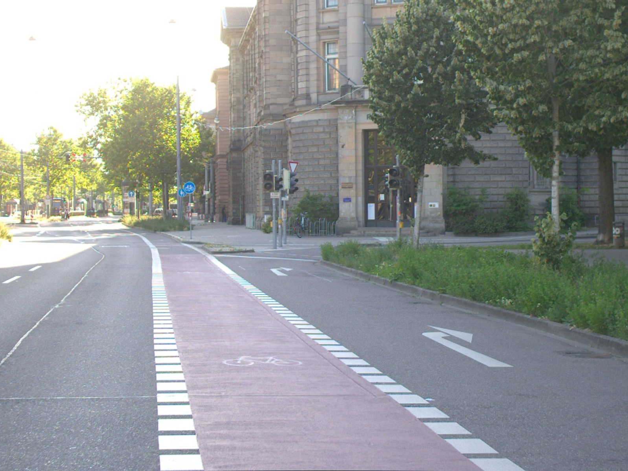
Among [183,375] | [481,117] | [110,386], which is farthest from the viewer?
[481,117]

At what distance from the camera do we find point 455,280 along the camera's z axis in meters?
24.4

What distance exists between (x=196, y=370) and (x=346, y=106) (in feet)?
195

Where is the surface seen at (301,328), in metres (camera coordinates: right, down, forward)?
(-0.16, 1.19, 17.25)

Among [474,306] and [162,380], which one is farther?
[474,306]

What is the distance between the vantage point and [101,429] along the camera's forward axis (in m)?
9.16

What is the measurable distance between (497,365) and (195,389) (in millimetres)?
3646

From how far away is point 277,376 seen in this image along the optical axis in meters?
12.3

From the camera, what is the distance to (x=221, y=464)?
798cm

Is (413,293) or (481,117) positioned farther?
(481,117)

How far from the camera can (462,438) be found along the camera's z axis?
29.8ft

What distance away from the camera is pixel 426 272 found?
27030 millimetres

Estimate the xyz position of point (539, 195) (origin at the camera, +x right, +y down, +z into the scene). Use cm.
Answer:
(1140, -203, 6819)

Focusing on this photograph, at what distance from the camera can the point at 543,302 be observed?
18.7 m

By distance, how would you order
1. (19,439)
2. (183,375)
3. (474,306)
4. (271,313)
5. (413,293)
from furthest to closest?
(413,293) > (474,306) > (271,313) > (183,375) > (19,439)

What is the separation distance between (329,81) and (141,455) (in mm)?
65075

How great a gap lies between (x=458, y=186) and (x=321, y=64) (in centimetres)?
1090

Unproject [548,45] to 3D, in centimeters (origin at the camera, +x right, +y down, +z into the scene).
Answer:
(425, -343, 2444)

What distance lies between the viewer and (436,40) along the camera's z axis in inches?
1497

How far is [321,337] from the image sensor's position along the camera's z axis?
16.1m

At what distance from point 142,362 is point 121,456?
5118 mm

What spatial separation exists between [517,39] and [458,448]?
15340 millimetres

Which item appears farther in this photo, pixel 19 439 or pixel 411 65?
pixel 411 65
